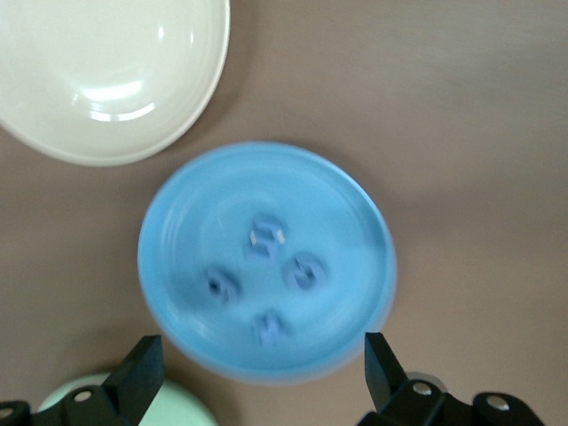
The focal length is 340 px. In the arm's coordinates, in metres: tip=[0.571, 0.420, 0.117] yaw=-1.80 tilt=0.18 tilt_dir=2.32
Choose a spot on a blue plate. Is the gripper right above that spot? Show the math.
Blue plate: pixel (267, 262)
Spot straight below the gripper: (286, 247)
Error right in the picture ≈ -0.016 m
Error up in the picture ≈ -0.013 m
Picture right, in the arm's axes = (cos(yaw), sin(yaw)) = (cos(-1.80), sin(-1.80)) = (-0.227, -0.974)
Picture up, in the arm's axes = (-sin(yaw), cos(yaw)) = (0.974, -0.227)
Move = error right × picture right + error up × picture up = -0.016 × (-0.227, -0.974) + (-0.013) × (0.974, -0.227) = (-0.009, 0.019) m
Goal = tip + move = (0.571, 0.420) + (-0.009, 0.019) = (0.562, 0.439) m
Length of the move = √((-0.009)² + 0.019²) = 0.021 m
Lined up (within 0.02 m)? 0.021 ≥ 0.02, so no
